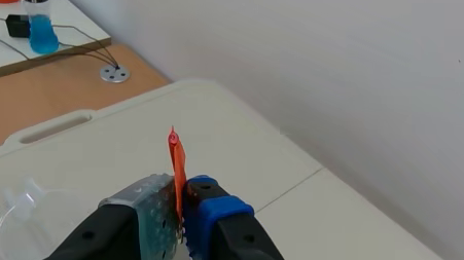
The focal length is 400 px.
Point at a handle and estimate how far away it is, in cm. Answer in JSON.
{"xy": [50, 127], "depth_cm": 55.8}
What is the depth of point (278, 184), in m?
0.55
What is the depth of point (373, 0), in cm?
56.4
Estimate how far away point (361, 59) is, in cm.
61.7
